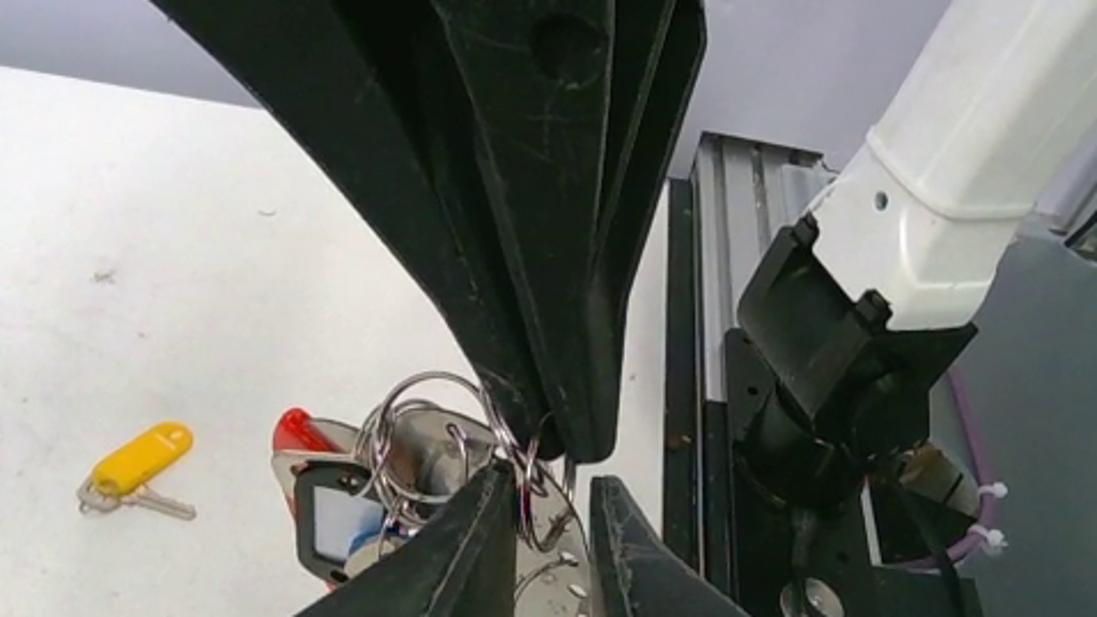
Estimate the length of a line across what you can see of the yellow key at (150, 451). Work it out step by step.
Actual size ≈ 4.7 cm
Edges: (97, 492), (183, 427)
Apparent size = √((183 − 97)² + (492 − 427)²) = 108 px
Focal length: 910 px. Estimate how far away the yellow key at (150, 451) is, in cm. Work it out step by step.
Distance = focal length × actual size / apparent size = 910 × 4.7 / 108 = 39.6 cm
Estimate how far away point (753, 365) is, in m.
0.51
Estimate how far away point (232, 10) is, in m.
0.09
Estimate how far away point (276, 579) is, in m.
0.39
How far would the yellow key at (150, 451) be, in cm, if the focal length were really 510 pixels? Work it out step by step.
Distance = focal length × actual size / apparent size = 510 × 4.7 / 108 = 22.2 cm
